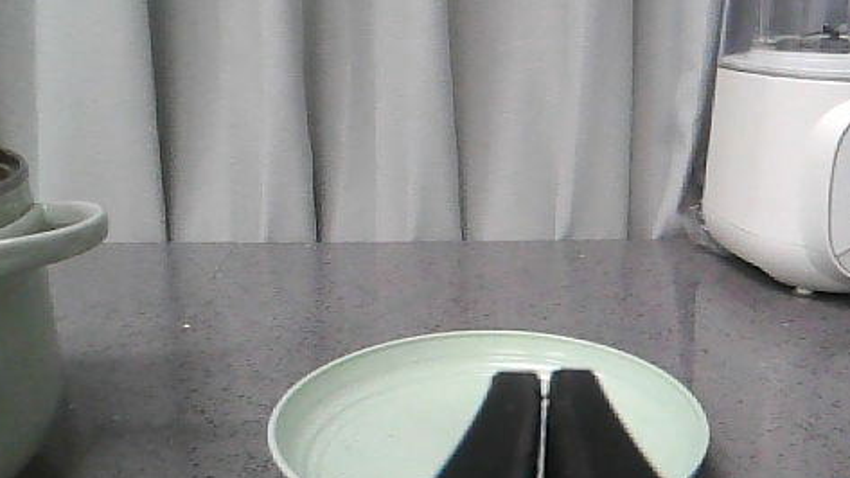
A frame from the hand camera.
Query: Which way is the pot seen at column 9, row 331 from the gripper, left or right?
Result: left
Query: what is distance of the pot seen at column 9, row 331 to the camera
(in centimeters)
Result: 35.5 cm
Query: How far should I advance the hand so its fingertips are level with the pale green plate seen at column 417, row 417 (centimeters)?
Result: 28.7 cm
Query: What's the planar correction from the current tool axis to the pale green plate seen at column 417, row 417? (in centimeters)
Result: left: 6.4 cm and down: 19.1 cm
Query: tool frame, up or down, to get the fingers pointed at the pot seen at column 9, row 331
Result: down
